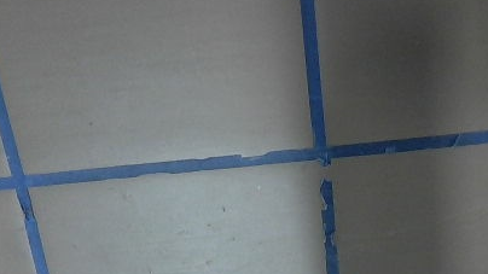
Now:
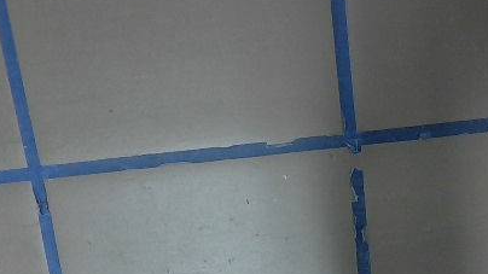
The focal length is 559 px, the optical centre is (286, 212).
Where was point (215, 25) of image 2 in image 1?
[191, 44]
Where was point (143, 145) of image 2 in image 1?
[123, 156]
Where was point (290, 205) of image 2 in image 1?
[264, 213]
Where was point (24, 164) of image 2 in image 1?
[8, 173]
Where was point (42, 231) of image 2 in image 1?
[29, 235]
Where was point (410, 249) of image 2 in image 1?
[375, 252]
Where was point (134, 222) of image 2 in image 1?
[117, 228]
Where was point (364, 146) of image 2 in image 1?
[333, 159]
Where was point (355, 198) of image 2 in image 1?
[325, 207]
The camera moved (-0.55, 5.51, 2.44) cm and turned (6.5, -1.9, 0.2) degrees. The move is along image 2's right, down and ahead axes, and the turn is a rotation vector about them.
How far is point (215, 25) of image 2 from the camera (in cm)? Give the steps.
Match in image 1: (191, 44)
Lens distortion: small
Corrected for the turn = (191, 44) rotated by (-6.5, 1.9, -0.2) degrees = (212, 112)
Disparity in y = 112 - 25 = 87 px
Pixels from centre = 112 - 212 = -100 px
Depth = (focal length * move down - pixels from centre * move ahead) / disparity = (559 * 5.51 - (-100) * 2.44) / 87 = (3080.09 - (-244)) / 87 = 3324.09 / 87 = 38.2 cm
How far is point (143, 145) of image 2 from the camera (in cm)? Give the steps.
Match in image 1: (123, 156)
Lens distortion: small
Corrected for the turn = (123, 156) rotated by (-6.5, 1.9, -0.2) degrees = (144, 220)
Disparity in y = 220 - 145 = 75 px
Pixels from centre = 220 - 212 = 8 px
Depth = (focal length * move down - pixels from centre * move ahead) / disparity = (559 * 5.51 - 8 * 2.44) / 75 = (3080.09 - 19.52) / 75 = 3060.57 / 75 = 40.8 cm
